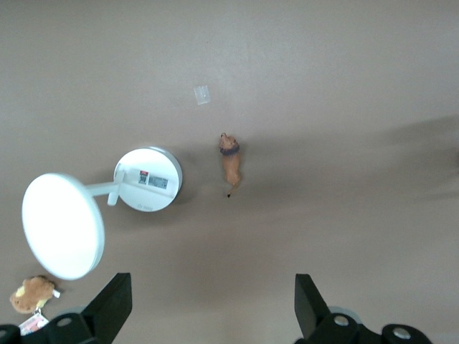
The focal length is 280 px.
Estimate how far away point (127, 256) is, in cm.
57.3
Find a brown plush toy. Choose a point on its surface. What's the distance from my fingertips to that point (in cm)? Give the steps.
Where the fingertips would meet: at (214, 280), depth ~ 16.4 cm
Brown plush toy: at (32, 294), depth ~ 56.5 cm
Forward = object depth - fingertip depth = 56.5 - 16.4 = 40.1 cm
Right of the fingertips ~ -39.8 cm
Down from the fingertips ~ 18.3 cm
Distance = sqrt(forward**2 + right**2 + down**2) = sqrt(40.1**2 + (-39.8)**2 + 18.3**2) = 59.4 cm
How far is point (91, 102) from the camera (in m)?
0.495
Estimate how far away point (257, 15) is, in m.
0.460
